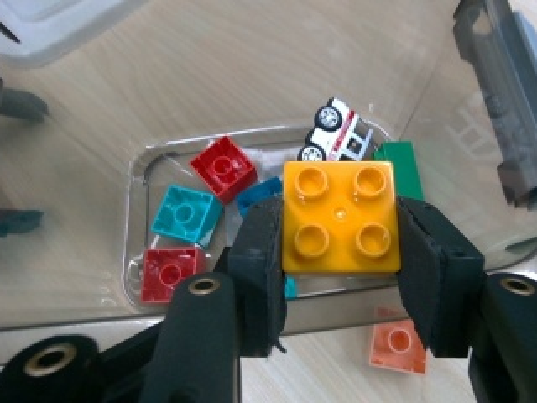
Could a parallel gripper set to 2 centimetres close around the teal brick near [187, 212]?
No
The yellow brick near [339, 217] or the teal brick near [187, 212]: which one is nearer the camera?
The yellow brick
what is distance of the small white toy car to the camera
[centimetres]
About 22.7 centimetres
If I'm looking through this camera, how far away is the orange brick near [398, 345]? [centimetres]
About 20.4 centimetres
